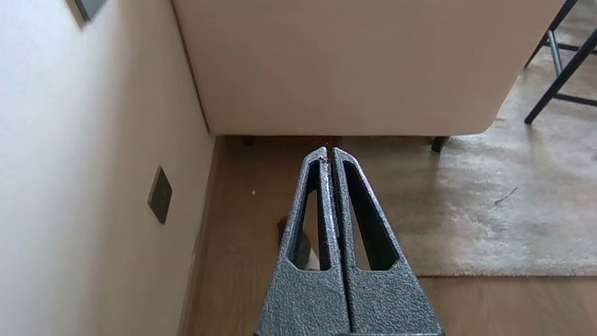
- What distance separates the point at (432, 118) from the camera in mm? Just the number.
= 1034
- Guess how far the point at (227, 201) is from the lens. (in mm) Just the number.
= 1109
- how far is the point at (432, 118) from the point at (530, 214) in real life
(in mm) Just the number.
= 431
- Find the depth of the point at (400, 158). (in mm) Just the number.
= 1211
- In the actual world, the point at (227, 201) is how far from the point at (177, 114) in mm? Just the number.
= 385
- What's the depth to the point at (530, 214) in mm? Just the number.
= 1079
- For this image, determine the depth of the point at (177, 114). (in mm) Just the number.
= 800
